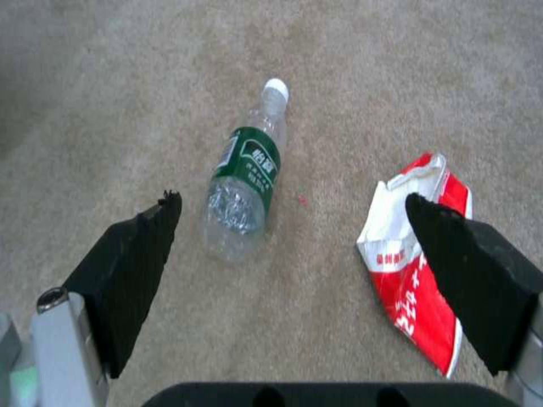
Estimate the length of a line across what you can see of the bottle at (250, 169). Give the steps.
True size: about 5.4 cm
Opposite edges: (219, 162), (277, 176)
Size in the image = sqrt((277 - 219)^2 + (176 - 162)^2) = 60 px
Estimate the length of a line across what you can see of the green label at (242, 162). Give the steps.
True size: about 5.2 cm
Opposite edges: (223, 154), (276, 178)
Size in the image = sqrt((276 - 223)^2 + (178 - 154)^2) = 58 px
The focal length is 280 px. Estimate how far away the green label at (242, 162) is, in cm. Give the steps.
Distance = focal length * true size / size in the image = 280 * 5.2 / 58 = 25.1 cm
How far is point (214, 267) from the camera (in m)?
0.265
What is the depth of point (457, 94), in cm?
37.7
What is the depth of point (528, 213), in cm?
30.0
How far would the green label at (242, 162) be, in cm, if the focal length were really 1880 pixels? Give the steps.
Distance = focal length * true size / size in the image = 1880 * 5.2 / 58 = 168.6 cm
